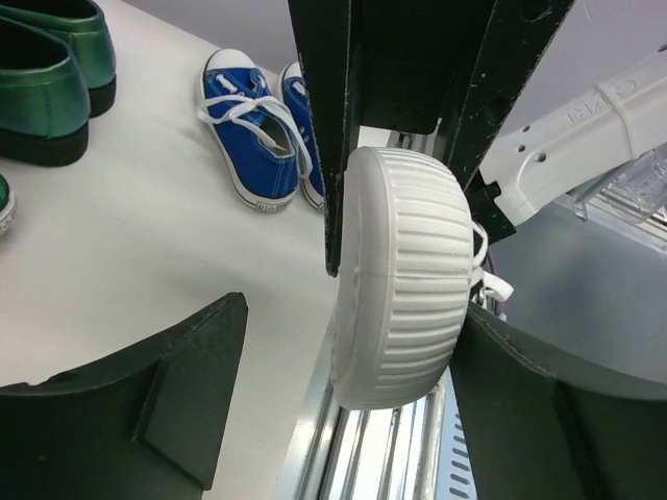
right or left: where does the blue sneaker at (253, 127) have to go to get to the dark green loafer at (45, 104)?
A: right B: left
B: left
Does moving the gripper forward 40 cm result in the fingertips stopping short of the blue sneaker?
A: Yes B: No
B: No
